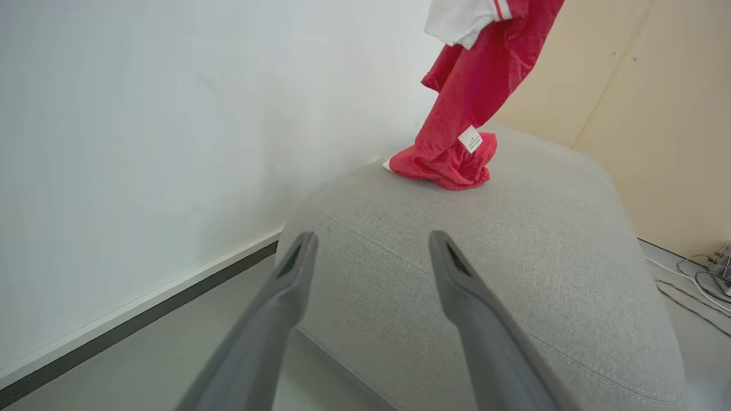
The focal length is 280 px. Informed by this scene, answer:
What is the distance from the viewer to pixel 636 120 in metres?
1.04

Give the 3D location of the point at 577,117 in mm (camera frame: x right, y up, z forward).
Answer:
(901, 425, 1145)

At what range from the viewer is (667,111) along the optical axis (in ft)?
3.19

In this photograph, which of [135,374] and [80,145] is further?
[135,374]

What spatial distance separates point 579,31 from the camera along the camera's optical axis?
1.04m

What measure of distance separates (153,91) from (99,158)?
0.387 feet

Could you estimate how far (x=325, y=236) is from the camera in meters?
0.39

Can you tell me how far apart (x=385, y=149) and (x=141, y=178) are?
81.8 cm

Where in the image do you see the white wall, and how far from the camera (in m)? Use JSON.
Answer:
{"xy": [143, 115], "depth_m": 0.381}

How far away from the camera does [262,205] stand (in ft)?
2.19

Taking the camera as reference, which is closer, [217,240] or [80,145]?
[80,145]

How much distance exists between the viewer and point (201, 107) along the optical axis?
0.44 metres

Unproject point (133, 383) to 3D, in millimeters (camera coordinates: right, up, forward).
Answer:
(-382, -276, 440)

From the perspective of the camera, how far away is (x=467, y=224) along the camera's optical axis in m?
0.39

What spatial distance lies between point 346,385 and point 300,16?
0.70 meters

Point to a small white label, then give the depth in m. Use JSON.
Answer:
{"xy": [470, 138], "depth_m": 0.407}

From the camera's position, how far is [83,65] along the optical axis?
1.000ft

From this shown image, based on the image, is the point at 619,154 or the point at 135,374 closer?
the point at 135,374

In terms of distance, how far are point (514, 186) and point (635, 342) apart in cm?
29.4
